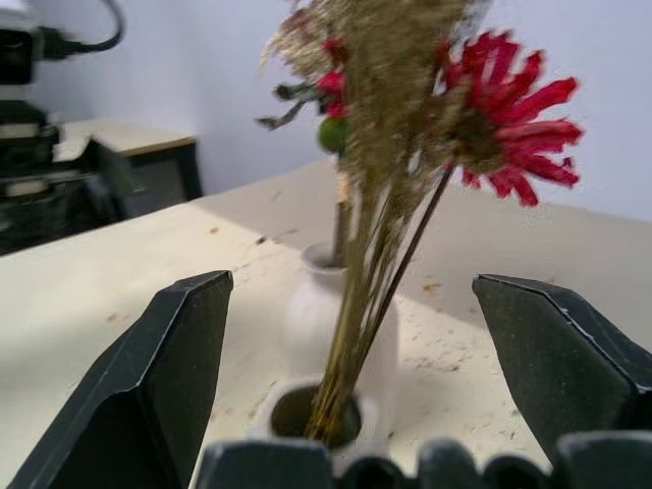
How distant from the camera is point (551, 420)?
74 mm

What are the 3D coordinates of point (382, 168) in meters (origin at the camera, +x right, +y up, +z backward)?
(0.017, 0.021, -0.112)

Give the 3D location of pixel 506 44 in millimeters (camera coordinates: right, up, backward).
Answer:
(56, 60, -120)

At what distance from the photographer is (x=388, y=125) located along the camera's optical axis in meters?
0.11

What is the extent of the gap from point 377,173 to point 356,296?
3.5cm

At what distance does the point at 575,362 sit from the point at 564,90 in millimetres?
78

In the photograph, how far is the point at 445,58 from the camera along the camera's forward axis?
0.12m

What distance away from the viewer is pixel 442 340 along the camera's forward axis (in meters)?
0.37

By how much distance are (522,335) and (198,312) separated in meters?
0.07

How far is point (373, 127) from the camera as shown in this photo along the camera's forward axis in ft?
0.37

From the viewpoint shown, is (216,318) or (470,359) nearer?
(216,318)

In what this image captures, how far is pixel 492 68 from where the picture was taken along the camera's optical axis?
0.408 feet

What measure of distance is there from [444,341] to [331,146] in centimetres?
22.4

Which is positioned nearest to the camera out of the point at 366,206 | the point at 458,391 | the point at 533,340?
the point at 533,340

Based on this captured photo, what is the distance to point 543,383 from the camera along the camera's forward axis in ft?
0.25

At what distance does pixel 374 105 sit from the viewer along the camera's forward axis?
0.369 feet

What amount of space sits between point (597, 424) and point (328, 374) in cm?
7.7

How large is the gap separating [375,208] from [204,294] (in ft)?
0.17

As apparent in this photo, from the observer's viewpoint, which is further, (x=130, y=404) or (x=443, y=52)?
(x=443, y=52)

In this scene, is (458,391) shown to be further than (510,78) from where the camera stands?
Yes

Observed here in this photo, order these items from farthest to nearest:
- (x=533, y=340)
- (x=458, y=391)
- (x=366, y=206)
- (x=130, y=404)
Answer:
(x=458, y=391), (x=366, y=206), (x=533, y=340), (x=130, y=404)

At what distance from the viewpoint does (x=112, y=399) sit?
0.06 metres

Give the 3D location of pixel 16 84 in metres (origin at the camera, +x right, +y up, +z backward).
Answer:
(-0.178, 0.093, -0.231)
